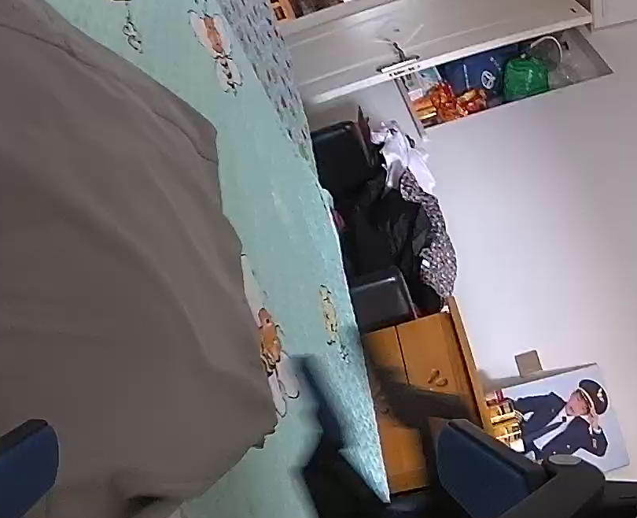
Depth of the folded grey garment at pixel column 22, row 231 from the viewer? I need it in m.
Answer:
Roughly 0.200 m.
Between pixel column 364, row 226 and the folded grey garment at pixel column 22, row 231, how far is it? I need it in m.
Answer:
Roughly 1.860 m.
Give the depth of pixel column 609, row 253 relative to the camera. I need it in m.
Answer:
Roughly 2.204 m.
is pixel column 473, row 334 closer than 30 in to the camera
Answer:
Nope.
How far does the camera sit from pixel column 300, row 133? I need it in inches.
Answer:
Roughly 47.8 in.
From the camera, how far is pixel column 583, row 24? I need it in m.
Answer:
Roughly 2.915 m.
